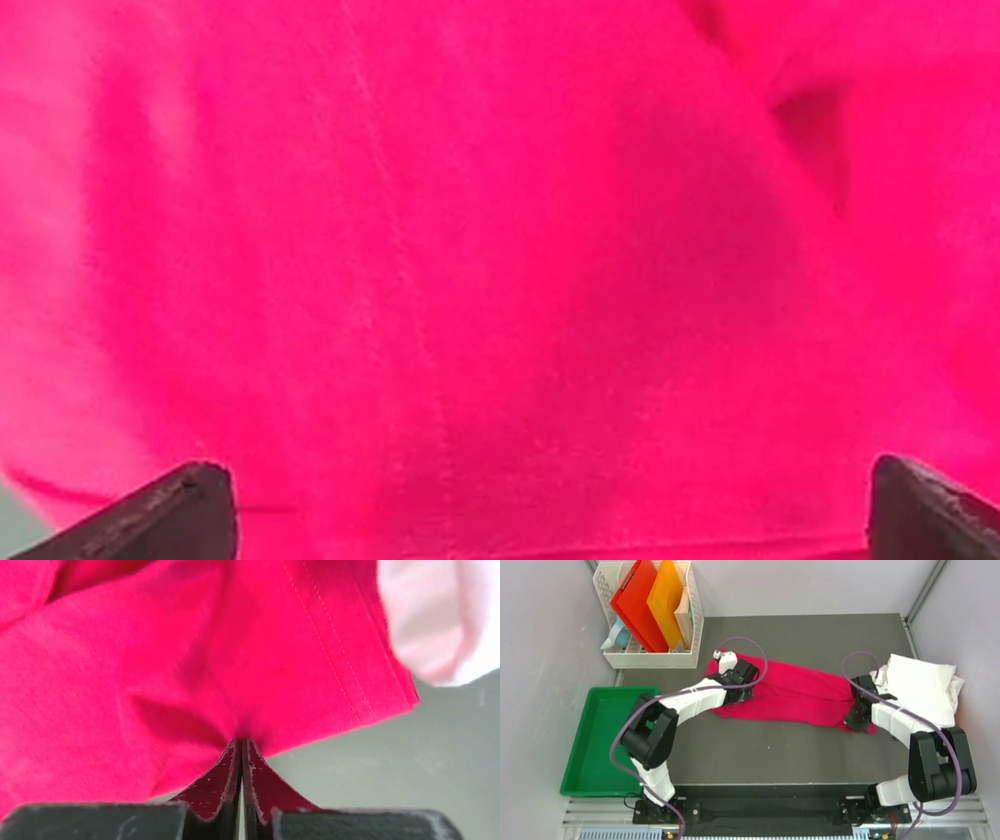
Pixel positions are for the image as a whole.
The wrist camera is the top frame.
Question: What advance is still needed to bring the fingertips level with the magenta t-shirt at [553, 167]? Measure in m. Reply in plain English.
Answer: The axial distance from the jaws to the magenta t-shirt at [553, 167] is 0.042 metres.

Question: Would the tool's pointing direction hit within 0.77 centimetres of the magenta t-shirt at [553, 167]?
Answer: no

